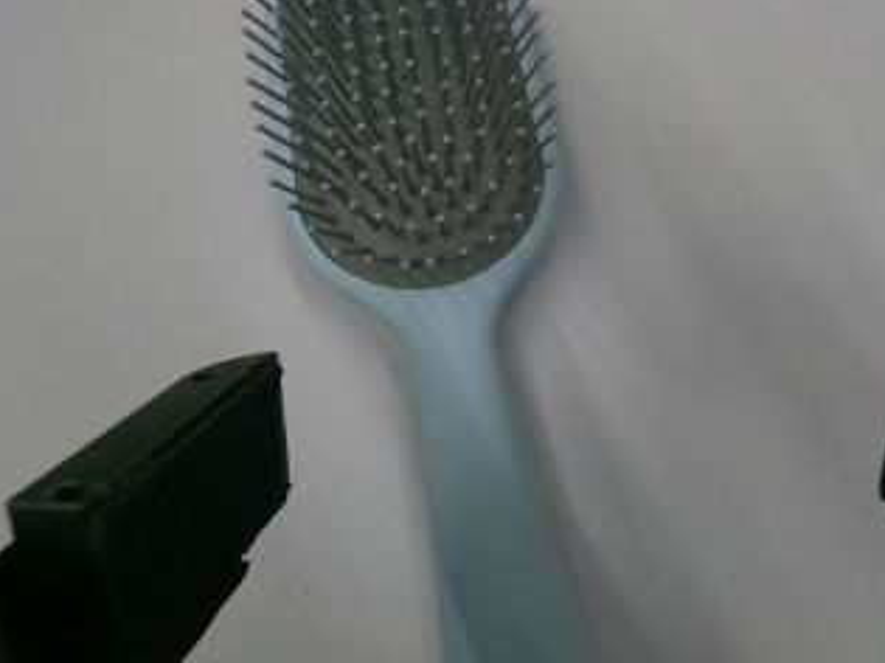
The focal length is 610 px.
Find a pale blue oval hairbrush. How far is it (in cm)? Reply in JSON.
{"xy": [408, 108], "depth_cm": 15.2}
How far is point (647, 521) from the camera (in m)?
0.15
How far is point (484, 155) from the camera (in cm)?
15.2
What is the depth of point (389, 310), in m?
0.15
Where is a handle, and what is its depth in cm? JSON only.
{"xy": [498, 568], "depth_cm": 14.4}
